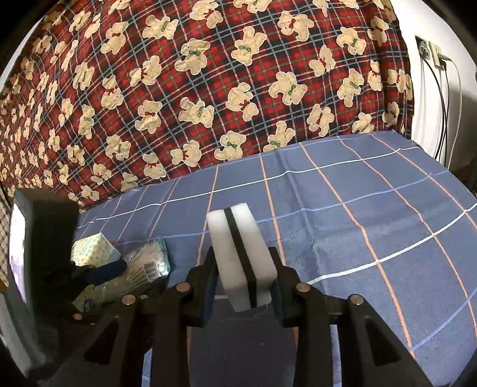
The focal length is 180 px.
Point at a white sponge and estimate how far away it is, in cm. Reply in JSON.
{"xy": [247, 272], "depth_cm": 8.2}
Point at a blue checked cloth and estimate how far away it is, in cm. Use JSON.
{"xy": [363, 214], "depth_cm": 17.5}
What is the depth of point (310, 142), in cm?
34.6
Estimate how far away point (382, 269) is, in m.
0.119
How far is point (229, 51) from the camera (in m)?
0.247
